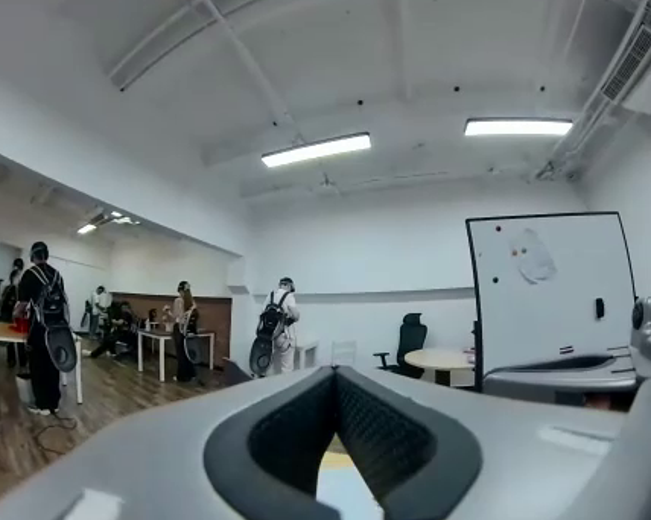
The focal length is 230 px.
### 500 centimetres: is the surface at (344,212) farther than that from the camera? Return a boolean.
False

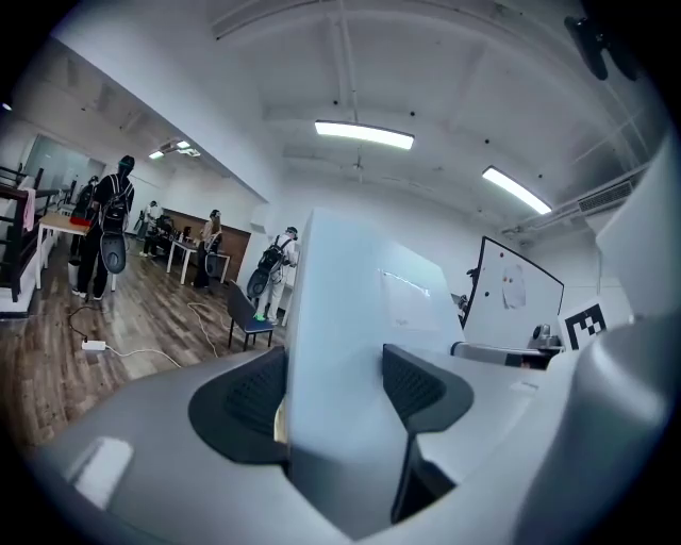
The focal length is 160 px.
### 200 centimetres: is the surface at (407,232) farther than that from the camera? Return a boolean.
True

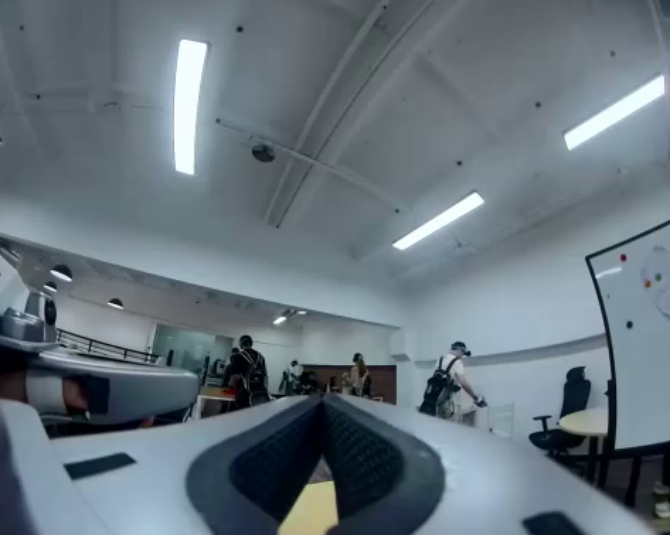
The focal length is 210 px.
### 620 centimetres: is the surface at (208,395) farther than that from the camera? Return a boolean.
False

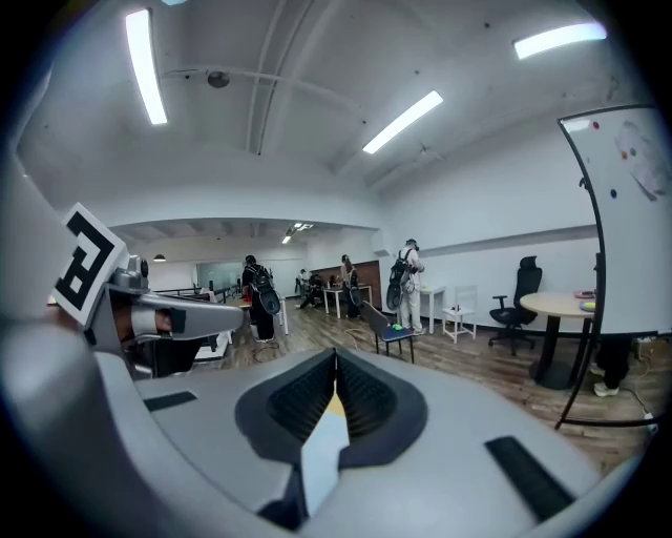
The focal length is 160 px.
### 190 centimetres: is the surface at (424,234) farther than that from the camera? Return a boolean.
True

